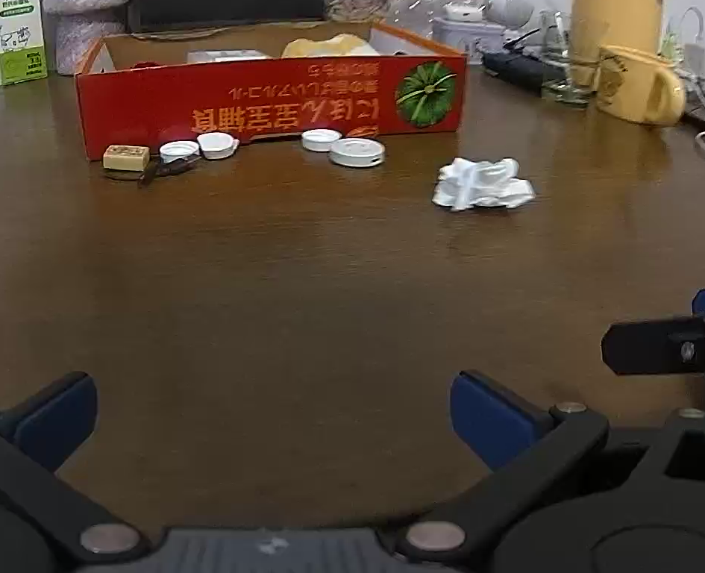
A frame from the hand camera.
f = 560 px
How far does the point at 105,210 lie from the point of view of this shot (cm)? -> The point at 105,210 lies at roughly 32.9 cm from the camera.
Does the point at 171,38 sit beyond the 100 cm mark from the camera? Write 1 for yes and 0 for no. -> 0
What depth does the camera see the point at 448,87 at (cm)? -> From where the picture was taken, the point at 448,87 is about 46.1 cm away.
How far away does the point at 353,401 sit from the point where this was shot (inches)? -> The point at 353,401 has a depth from the camera of 8.3 in.
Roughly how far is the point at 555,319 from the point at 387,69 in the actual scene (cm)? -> The distance from the point at 555,319 to the point at 387,69 is 26.9 cm.
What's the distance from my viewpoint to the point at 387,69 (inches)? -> The point at 387,69 is at a depth of 17.0 in.
